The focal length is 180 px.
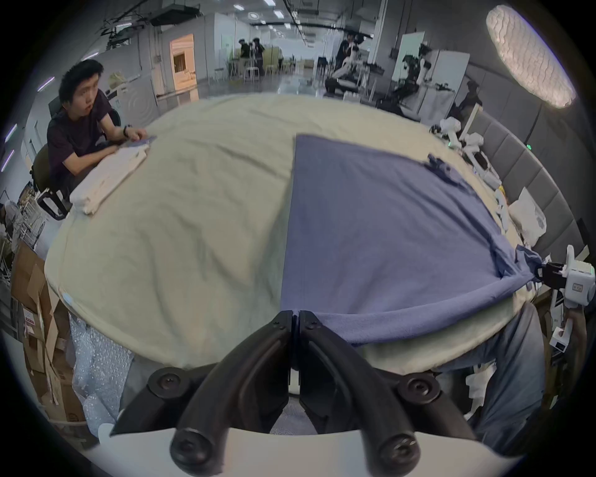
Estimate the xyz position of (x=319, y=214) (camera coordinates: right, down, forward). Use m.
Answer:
(0.032, -0.037, 0.266)

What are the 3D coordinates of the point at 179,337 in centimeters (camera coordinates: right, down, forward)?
(-13.8, 11.5, 15.3)

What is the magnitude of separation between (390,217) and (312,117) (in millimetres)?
465

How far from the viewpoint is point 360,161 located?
1.220 feet

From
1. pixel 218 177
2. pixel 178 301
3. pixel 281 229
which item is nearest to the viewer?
pixel 178 301

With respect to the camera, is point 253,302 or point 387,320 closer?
point 387,320

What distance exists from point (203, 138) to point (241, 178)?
9.77 inches

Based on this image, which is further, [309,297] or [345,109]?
[345,109]

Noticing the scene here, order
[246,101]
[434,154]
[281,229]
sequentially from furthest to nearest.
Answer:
[246,101]
[434,154]
[281,229]

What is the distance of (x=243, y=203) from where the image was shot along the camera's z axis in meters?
0.267

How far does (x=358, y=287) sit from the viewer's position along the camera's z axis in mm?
207

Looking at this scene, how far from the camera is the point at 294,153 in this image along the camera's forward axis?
35.8 cm

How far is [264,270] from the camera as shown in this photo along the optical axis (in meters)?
0.212

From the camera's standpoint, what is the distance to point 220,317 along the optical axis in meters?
0.175

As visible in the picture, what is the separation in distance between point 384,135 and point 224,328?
2.273ft

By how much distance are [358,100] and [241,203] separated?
11.880ft

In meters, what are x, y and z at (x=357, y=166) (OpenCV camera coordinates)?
(0.131, -0.161, 0.355)

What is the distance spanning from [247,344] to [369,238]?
229mm

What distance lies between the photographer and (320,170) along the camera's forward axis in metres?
0.330

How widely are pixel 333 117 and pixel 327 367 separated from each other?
0.708 meters

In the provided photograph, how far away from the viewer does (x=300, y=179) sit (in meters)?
0.309

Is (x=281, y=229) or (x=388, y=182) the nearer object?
(x=281, y=229)

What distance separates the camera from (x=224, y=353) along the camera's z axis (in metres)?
0.154
